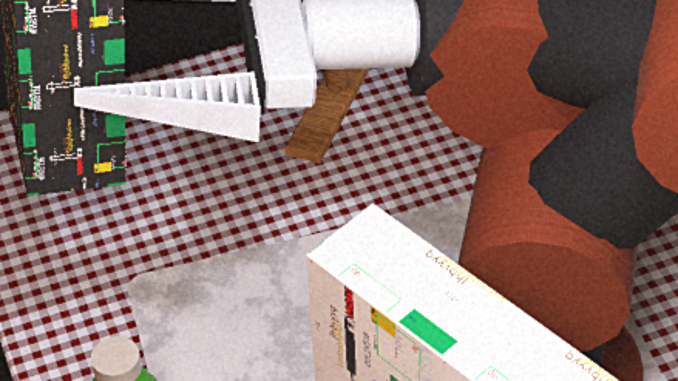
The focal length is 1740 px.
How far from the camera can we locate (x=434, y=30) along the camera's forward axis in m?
1.06

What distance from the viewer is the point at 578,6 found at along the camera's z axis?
1018 millimetres

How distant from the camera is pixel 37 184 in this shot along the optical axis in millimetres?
1072

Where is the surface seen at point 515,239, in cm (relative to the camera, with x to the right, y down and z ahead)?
(10.4, 2.9, 103.0)

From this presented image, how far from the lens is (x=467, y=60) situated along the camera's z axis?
3.472 ft

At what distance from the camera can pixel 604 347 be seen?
1.21 metres

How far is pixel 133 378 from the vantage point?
3.563 ft

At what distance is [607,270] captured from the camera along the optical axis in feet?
3.38

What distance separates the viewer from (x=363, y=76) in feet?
4.75

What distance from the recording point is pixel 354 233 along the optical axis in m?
0.97
